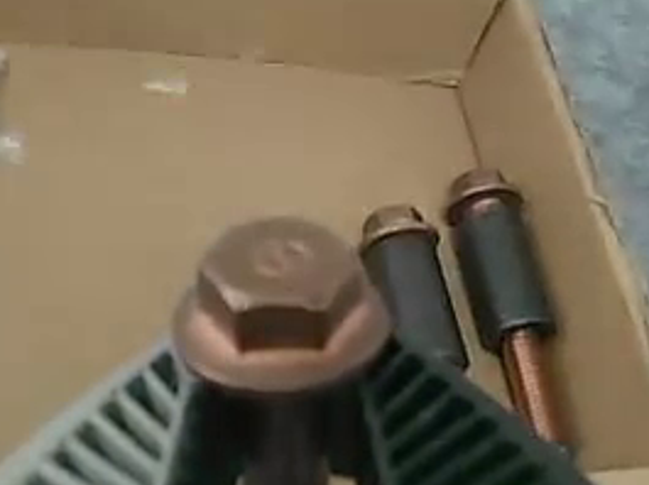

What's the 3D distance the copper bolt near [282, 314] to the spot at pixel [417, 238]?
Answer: The distance is about 16.9 cm.
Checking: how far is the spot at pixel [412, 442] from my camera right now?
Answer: Roughly 10.3 cm.
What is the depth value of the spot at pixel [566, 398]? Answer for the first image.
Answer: The camera is 26.4 cm from the spot at pixel [566, 398].
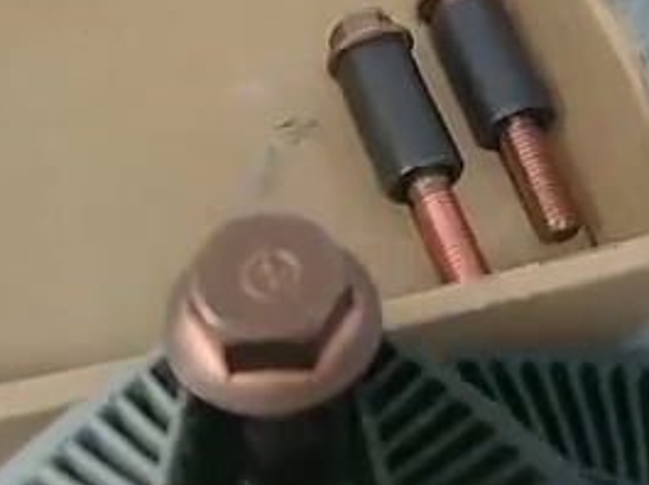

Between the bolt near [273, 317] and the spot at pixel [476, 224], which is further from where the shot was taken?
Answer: The spot at pixel [476, 224] is farther.
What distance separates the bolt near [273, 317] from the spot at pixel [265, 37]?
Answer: I get 17.3 cm.
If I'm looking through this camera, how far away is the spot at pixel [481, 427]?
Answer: The spot at pixel [481, 427] sits about 9.7 cm away.
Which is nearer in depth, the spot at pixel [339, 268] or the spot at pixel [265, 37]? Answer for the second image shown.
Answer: It's the spot at pixel [339, 268].
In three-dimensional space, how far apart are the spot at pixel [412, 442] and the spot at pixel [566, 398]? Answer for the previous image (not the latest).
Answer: It comes to 17.0 cm.
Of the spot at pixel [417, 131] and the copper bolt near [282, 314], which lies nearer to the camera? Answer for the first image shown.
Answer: Looks like the copper bolt near [282, 314].
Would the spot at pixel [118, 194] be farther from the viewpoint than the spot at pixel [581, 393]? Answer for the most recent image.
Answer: yep
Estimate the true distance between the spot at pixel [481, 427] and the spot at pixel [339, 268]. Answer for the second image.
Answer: Best guess: 2.0 cm.
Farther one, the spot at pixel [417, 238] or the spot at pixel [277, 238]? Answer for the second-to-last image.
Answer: It's the spot at pixel [417, 238].
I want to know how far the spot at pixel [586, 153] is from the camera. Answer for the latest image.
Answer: Roughly 23.8 cm from the viewpoint.
